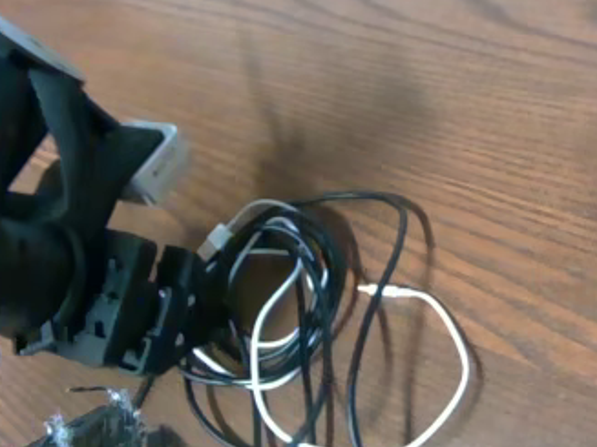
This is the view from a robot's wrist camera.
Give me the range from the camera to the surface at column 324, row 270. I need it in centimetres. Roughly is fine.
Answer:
37 cm
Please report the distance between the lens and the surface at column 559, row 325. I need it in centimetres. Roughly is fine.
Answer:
29 cm
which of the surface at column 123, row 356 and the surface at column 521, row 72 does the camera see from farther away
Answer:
the surface at column 521, row 72
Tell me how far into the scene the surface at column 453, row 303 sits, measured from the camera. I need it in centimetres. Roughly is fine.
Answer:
33 cm
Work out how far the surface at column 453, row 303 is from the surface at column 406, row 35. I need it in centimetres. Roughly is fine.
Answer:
23 cm
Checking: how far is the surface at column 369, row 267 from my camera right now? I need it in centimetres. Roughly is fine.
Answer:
36 cm
